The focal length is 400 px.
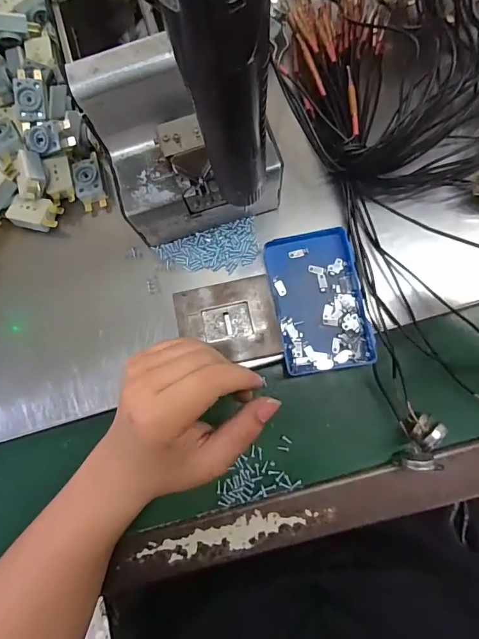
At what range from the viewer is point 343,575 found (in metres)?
0.321

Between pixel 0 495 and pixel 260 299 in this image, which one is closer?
pixel 260 299

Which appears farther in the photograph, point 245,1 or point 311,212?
point 311,212

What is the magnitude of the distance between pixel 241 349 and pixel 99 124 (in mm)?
194

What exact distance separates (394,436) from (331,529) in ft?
0.297

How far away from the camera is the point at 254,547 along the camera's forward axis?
34.3 centimetres

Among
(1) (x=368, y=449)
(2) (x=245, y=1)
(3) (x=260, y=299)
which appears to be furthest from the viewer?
(1) (x=368, y=449)

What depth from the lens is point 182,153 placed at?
26.1cm

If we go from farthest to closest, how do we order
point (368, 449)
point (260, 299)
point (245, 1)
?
point (368, 449) → point (260, 299) → point (245, 1)

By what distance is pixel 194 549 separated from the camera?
1.132ft

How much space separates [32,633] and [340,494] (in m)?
0.239

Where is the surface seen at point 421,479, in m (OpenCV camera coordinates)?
(0.143, 0.125, 0.343)

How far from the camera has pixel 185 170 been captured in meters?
0.273

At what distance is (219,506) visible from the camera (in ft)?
1.148

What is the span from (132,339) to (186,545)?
0.571ft

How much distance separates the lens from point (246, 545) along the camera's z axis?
0.343 m

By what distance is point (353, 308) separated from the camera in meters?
0.337

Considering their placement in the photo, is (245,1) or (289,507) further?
(289,507)

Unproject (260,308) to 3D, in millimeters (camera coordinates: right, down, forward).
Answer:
(16, -10, 318)

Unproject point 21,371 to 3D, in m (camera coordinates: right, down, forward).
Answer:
(-0.198, 0.045, 0.355)

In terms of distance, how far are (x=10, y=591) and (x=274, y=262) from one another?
308 millimetres

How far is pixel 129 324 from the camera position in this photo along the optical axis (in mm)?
352

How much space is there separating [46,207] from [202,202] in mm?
159
